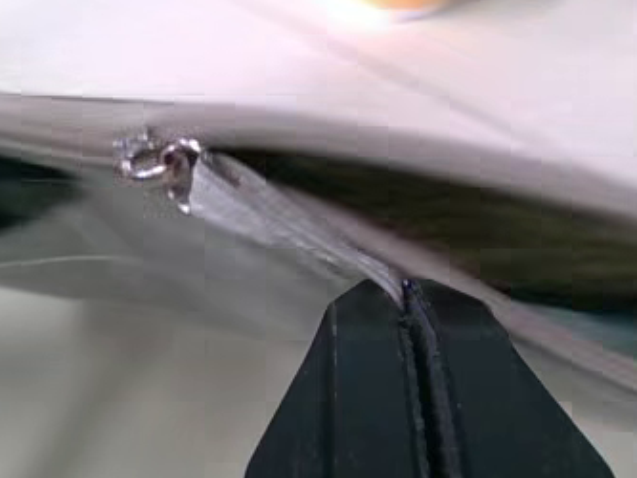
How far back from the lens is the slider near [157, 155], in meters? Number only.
0.095

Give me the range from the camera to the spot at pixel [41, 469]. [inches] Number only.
8.0

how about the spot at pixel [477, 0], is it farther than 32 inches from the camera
No

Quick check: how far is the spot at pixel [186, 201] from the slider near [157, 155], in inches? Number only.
0.3

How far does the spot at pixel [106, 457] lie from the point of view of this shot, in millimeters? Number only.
205

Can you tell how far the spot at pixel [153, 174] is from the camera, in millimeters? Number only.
96

